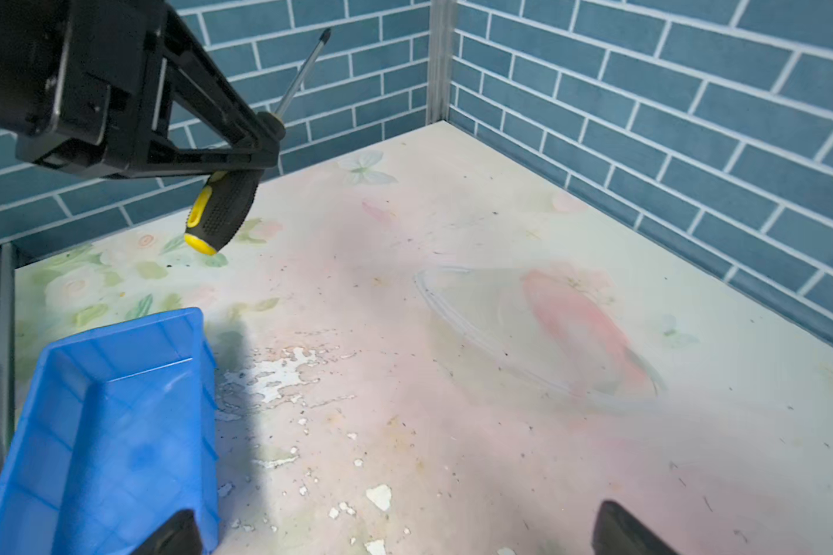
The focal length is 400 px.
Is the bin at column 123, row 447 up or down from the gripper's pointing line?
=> Down
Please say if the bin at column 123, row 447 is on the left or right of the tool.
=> Left
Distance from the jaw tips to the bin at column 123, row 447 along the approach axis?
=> Approximately 19.3 cm
